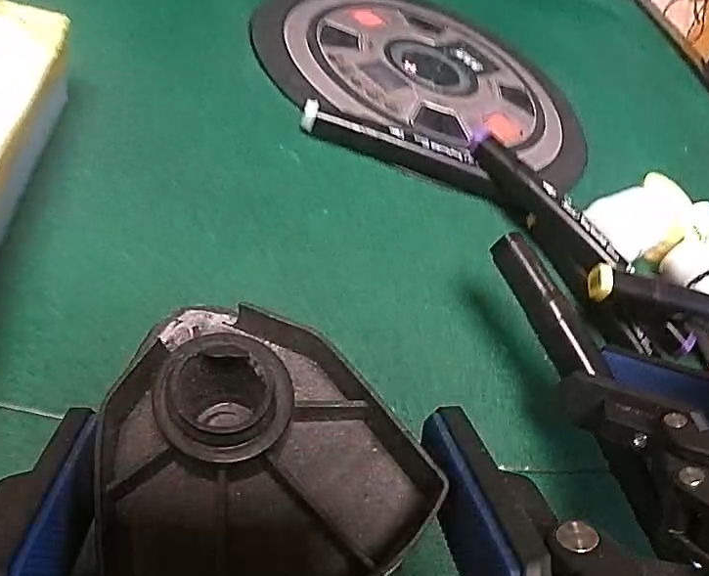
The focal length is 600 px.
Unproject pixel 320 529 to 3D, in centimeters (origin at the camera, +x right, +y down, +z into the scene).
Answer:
(-0.5, 4.1, 9.6)

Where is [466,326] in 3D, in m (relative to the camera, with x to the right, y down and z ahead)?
(0.046, 0.016, 0.243)

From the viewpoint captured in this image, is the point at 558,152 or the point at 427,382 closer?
the point at 427,382

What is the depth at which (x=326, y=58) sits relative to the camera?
1.093 ft

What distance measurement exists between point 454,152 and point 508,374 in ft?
0.372

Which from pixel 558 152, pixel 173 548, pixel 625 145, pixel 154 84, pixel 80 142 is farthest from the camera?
pixel 625 145

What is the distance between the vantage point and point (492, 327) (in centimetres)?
24.7

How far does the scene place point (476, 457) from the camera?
10.2 centimetres

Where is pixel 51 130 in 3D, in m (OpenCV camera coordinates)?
(-0.126, -0.066, 0.225)

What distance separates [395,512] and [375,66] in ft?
0.970

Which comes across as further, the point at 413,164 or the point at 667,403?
the point at 413,164

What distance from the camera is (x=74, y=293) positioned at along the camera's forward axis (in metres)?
0.190

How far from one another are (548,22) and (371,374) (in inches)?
17.49

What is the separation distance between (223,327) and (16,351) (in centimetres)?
10.0

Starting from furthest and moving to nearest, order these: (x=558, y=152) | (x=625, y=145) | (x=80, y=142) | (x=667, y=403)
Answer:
1. (x=625, y=145)
2. (x=558, y=152)
3. (x=80, y=142)
4. (x=667, y=403)

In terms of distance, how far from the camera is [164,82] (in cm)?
27.5

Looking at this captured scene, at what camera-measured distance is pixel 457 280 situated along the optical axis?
0.256 m

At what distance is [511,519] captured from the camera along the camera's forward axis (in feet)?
0.279

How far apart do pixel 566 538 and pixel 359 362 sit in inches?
5.43

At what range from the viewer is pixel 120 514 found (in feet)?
0.295

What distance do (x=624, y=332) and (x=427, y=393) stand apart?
10.6 centimetres

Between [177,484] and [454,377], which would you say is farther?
[454,377]

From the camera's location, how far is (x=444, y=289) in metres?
0.251
